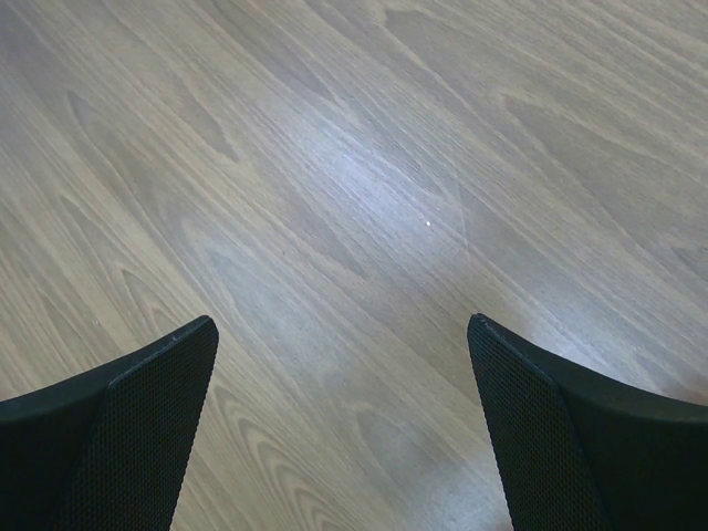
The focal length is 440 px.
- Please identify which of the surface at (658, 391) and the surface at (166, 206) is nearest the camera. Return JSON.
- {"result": "surface at (658, 391)"}
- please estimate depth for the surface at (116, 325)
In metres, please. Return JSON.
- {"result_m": 0.344}
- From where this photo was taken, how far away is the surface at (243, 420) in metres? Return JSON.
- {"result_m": 0.304}
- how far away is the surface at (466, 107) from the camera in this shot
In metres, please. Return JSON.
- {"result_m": 0.281}
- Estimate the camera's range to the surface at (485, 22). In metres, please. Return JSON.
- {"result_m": 0.284}
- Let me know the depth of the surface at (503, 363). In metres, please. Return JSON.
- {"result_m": 0.117}
